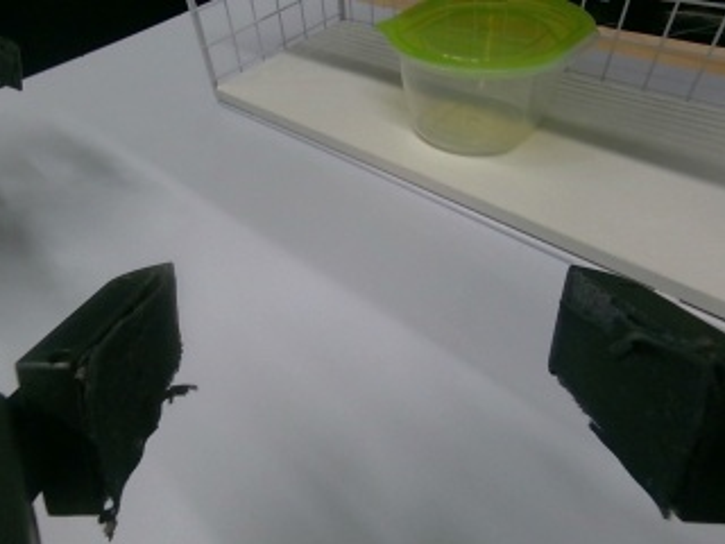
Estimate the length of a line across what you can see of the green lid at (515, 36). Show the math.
Actual span ≈ 10.0 cm
Edges: (388, 36), (587, 36)
Apparent span = 587 − 388 = 199 px
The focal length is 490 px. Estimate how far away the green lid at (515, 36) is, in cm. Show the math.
Depth = focal length × actual span ÷ apparent span = 490 × 10.0 ÷ 199 = 24.6 cm
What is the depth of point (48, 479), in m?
0.07
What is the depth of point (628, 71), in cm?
33.7
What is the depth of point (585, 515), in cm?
16.6
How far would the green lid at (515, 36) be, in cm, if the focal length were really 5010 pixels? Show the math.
Depth = focal length × actual span ÷ apparent span = 5010 × 10.0 ÷ 199 = 251.8 cm
